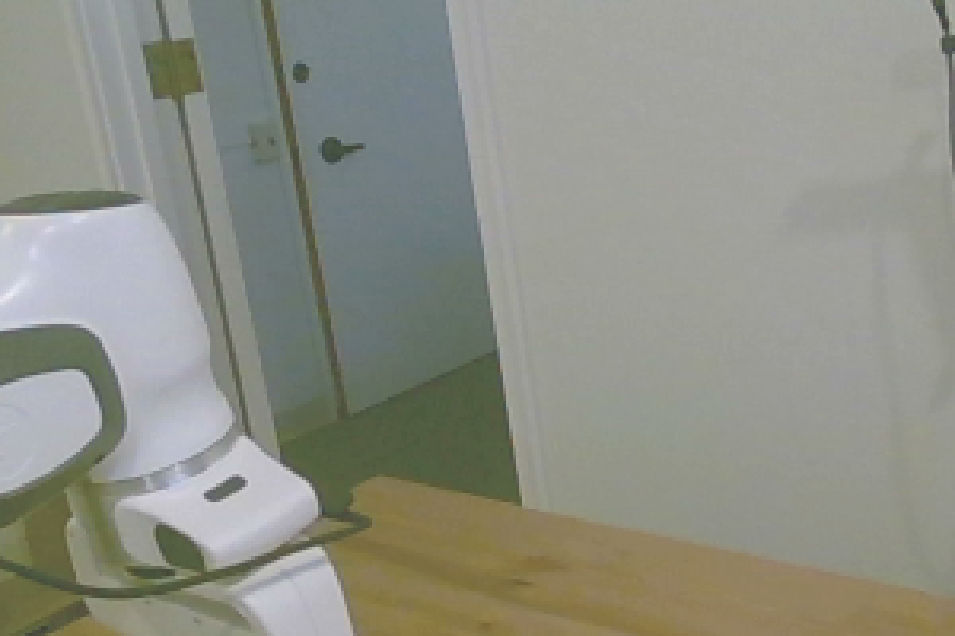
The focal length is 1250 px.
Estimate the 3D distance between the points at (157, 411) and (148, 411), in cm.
0.5
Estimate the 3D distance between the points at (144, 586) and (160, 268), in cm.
18.7
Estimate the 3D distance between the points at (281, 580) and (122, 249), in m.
0.170
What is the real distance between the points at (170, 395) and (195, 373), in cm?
1.7
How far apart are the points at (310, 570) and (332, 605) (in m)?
0.021
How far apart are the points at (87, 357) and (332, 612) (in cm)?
16.8
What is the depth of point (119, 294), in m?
0.567
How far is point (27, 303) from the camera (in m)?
0.541
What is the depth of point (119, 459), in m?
0.585
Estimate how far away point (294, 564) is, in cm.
59.6
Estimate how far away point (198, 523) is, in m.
0.581
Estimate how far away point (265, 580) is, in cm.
58.4
